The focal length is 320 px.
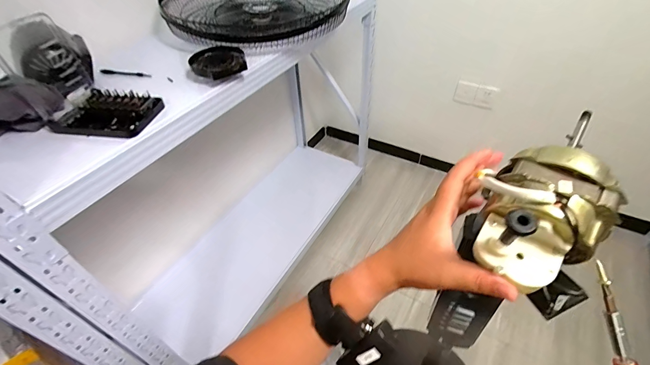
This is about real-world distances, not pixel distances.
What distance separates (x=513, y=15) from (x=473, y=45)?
0.170 meters

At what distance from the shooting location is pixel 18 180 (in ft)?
1.824

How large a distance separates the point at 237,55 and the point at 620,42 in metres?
1.398

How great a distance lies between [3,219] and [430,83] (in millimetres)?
1495

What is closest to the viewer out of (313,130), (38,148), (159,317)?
(38,148)

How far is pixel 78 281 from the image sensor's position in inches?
20.64

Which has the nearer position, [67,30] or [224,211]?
[67,30]

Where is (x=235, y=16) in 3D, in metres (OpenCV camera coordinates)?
(-0.254, -0.469, 0.899)

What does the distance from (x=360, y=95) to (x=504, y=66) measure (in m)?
0.638

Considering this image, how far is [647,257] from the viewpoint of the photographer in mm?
1280

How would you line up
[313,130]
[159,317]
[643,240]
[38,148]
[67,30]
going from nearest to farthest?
[38,148] → [67,30] → [159,317] → [643,240] → [313,130]

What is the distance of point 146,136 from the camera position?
0.550 m

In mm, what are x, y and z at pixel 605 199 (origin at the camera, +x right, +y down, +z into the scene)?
(204, 12, 231)

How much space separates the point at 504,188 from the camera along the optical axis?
249 millimetres

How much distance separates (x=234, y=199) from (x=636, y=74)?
1.676 meters

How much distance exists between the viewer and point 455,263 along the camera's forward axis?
271mm

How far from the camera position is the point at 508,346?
1.108 metres

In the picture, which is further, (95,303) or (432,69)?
(432,69)

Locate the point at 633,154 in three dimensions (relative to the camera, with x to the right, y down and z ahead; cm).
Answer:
(126.1, -11.6, 130.1)

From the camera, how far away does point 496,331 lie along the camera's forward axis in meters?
1.122

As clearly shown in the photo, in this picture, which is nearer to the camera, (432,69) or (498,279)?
(498,279)

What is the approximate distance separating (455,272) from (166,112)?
0.566 meters

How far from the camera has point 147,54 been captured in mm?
830
